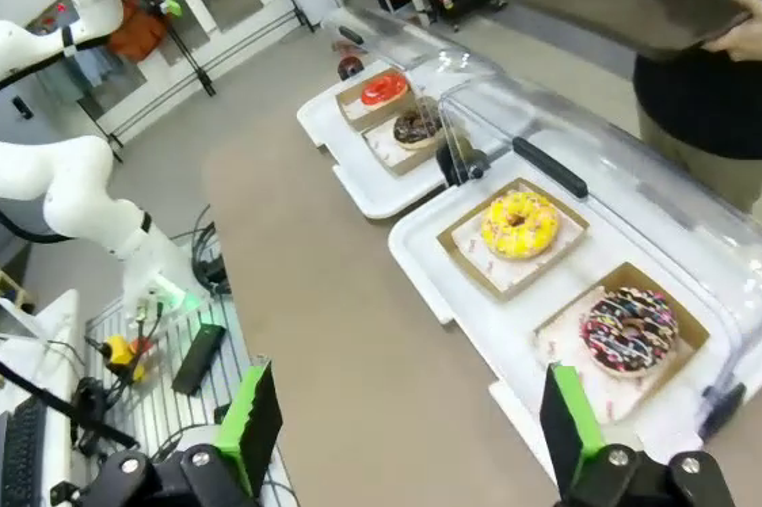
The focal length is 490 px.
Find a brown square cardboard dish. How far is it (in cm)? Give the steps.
Position in the image: (521, 185)
Edges: (466, 273), (559, 200)
Size in pixels = sqrt((559 - 466)^2 + (273 - 200)^2) = 118 px
Actual size ≈ 14.8 cm
Depth = focal length * actual size / size in pixels = 490 * 14.8 / 118 = 61.5 cm
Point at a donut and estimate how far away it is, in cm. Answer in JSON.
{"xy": [629, 330], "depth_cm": 42.6}
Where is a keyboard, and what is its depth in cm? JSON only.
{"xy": [23, 435], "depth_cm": 83.0}
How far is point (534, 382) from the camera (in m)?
0.47
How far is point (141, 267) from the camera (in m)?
0.93
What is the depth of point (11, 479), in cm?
74.6
